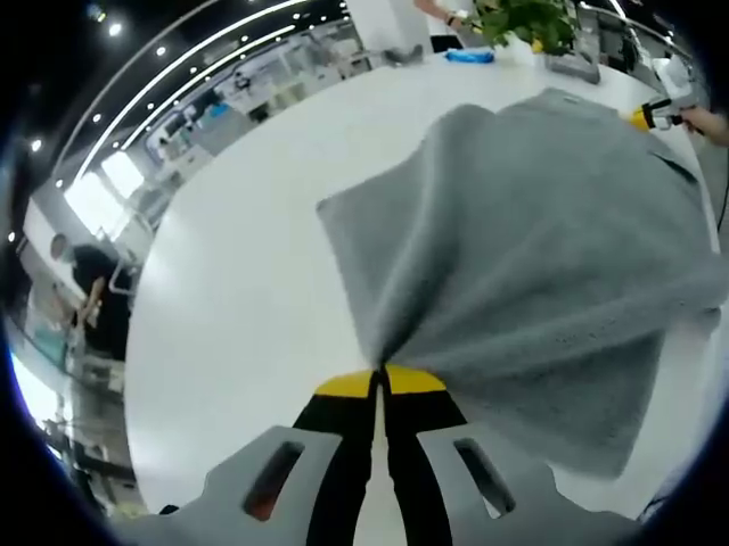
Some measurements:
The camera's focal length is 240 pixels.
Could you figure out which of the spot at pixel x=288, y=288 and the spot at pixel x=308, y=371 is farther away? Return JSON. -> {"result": "spot at pixel x=288, y=288"}
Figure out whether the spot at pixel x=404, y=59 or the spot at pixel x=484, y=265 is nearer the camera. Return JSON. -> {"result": "spot at pixel x=484, y=265"}
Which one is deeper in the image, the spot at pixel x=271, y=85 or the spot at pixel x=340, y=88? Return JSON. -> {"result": "spot at pixel x=271, y=85"}
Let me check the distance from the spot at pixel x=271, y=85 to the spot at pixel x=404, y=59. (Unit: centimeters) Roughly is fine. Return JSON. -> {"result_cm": 229}
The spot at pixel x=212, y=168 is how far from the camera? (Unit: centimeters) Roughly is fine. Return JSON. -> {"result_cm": 63}
